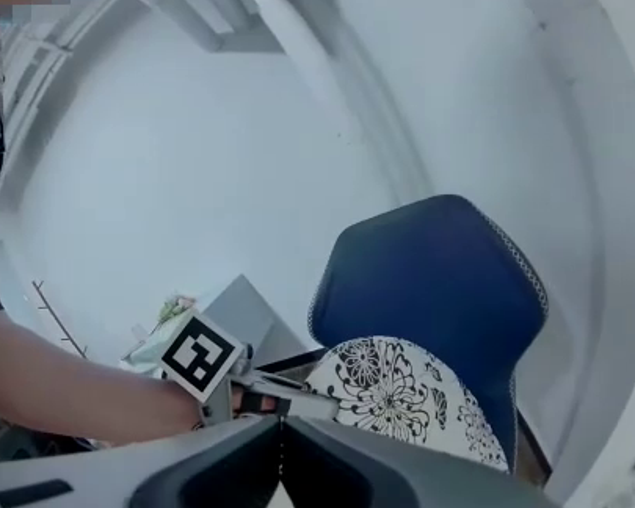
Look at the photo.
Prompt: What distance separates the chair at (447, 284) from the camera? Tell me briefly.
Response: About 41cm.

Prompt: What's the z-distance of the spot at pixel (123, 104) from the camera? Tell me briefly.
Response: Somewhere near 123cm.

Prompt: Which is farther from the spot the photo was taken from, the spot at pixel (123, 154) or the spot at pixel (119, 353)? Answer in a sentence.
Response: The farther one is the spot at pixel (119, 353).

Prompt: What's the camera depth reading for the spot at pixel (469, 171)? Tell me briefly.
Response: Around 60cm.

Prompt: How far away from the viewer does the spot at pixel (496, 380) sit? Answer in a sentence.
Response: Its depth is about 38cm.

